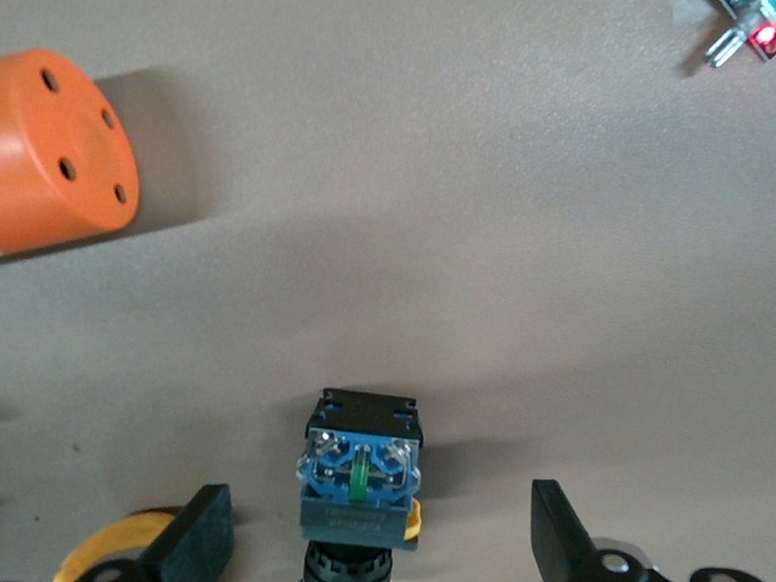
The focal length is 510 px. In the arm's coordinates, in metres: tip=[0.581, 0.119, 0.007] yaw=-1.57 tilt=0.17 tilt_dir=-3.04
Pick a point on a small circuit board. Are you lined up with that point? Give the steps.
Small circuit board: at (770, 9)
Spot straight below the gripper: (384, 493)
Error right in the picture ≈ 0.109 m
Error up in the picture ≈ 0.141 m
Picture right, in the arm's axes = (cos(yaw), sin(yaw)) = (cos(-1.57), sin(-1.57)) = (0.001, -1.000)
Picture up, in the arm's axes = (-sin(yaw), cos(yaw)) = (1.000, 0.001)
Move = error right · picture right + error up · picture up = 0.109 · (0.001, -1.000) + 0.141 · (1.000, 0.001) = (0.141, -0.109) m
New position = tip + move = (0.581, 0.119) + (0.141, -0.109) = (0.722, 0.010) m
Distance to move = √(0.141² + (-0.109)²) = 0.178 m
Lined up (within 0.02 m)? 0.178 ≥ 0.02, so no
